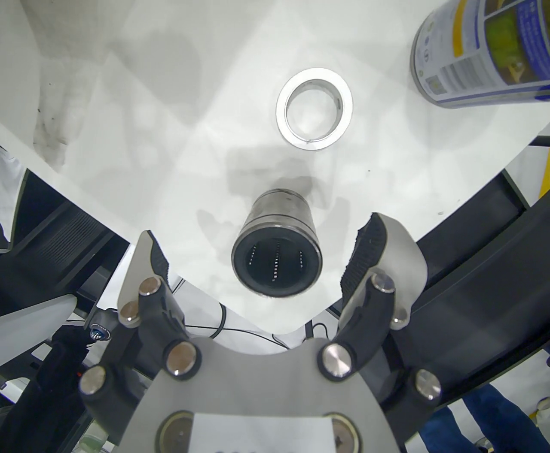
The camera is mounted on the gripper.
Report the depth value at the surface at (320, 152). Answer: Its depth is about 14.7 cm.
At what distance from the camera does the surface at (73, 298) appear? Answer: It's 52.3 cm away.
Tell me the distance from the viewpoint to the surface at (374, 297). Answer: The camera is 7.2 cm from the surface at (374, 297).
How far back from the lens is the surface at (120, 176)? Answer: Its depth is about 17.3 cm.
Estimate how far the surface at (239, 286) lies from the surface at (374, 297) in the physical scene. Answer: Roughly 15.7 cm in a straight line.
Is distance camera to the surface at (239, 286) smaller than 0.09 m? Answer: no
